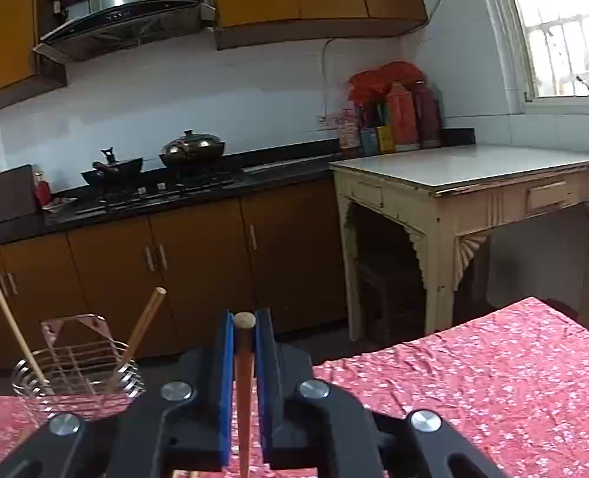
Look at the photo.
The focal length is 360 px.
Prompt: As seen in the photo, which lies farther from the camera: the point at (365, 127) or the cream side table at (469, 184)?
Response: the point at (365, 127)

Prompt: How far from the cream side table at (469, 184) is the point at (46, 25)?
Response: 193.1 centimeters

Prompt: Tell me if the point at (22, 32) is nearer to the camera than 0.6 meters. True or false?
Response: false

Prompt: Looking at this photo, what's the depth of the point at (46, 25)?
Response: 125.5 centimeters

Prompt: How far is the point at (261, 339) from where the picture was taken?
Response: 10.2 centimeters

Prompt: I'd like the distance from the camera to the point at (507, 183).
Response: 71.7 centimeters

